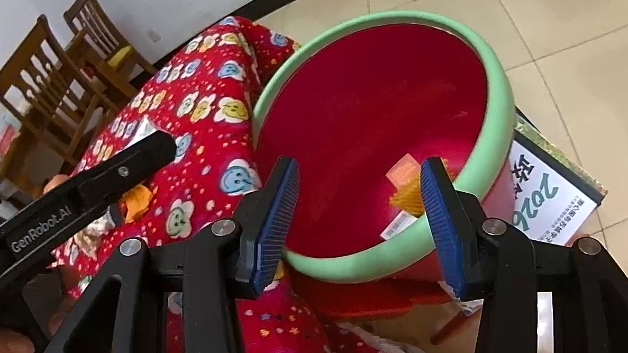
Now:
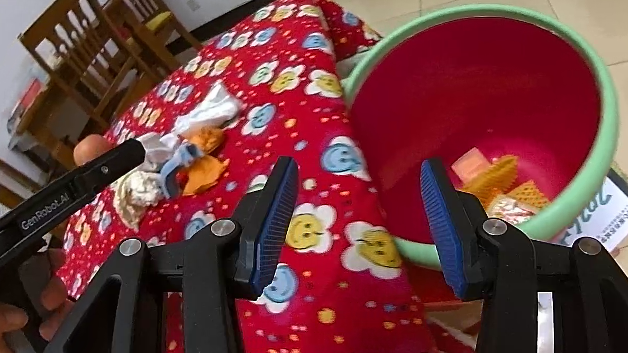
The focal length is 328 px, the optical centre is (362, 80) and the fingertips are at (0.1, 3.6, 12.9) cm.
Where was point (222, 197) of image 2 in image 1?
[152, 222]
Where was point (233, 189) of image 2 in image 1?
[160, 214]
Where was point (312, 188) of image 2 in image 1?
[211, 208]
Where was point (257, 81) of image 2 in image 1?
[182, 112]
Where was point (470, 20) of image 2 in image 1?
[374, 29]
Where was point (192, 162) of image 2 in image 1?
[128, 193]
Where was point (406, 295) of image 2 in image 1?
[284, 306]
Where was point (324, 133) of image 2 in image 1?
[224, 157]
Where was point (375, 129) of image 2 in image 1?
[294, 146]
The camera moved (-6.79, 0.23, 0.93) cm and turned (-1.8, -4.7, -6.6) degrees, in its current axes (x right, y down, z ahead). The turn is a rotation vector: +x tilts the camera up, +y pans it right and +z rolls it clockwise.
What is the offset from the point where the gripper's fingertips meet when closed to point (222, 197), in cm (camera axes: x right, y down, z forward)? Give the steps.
Match in image 1: (152, 222)
Lens distortion: too large to triangulate
Depth by eye: about 24.2 cm
Right of the camera: about -11.7 cm
Down from the camera: about 9.7 cm
From the fingertips = (right, down, depth) - fingertips = (-11.7, 9.7, 24.2) - (0.1, 3.6, 12.9) = (-11.8, 6.1, 11.3) cm
Between the fingers? no
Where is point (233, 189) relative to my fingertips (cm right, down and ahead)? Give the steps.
Match in image 1: (160, 214)
Lens distortion: too large to triangulate
Depth by eye: about 24.3 cm
Right of the camera: about -10.6 cm
Down from the camera: about 8.9 cm
From the fingertips = (right, down, depth) - fingertips = (-10.6, 8.9, 24.3) - (0.1, 3.6, 12.9) = (-10.7, 5.3, 11.4) cm
Between the fingers? no
